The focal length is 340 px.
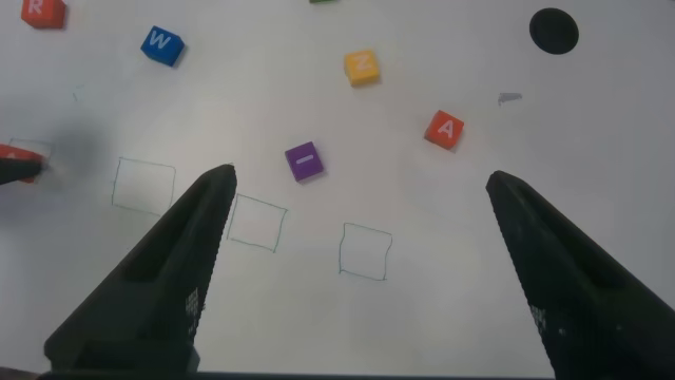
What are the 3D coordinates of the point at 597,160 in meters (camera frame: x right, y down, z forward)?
(0.290, -0.036, 0.374)

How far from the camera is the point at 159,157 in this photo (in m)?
0.34

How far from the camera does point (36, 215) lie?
12.86 inches

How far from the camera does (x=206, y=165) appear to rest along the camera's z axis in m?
0.34

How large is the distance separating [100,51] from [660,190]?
0.62 m

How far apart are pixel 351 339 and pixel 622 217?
31.8 cm

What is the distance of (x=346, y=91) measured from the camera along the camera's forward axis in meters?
0.37

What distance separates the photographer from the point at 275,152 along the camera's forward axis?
352mm

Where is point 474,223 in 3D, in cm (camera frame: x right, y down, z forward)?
(14.4, 3.1, 35.4)

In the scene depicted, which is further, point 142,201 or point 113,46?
point 113,46

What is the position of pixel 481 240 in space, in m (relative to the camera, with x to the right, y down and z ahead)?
(0.151, 0.048, 0.352)

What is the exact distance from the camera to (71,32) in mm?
357

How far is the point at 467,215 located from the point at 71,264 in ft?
1.29

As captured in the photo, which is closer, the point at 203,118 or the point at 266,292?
the point at 266,292

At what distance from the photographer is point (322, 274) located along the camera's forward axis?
336mm

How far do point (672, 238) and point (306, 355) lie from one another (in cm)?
40.7

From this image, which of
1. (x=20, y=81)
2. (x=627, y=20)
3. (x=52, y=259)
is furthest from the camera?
(x=627, y=20)

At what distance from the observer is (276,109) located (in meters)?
0.36

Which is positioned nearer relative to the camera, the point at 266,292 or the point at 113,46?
the point at 266,292

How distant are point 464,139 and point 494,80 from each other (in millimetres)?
79

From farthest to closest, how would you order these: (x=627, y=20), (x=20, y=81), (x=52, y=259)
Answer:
(x=627, y=20) > (x=20, y=81) > (x=52, y=259)

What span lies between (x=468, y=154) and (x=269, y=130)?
21.3 centimetres

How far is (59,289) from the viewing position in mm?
318
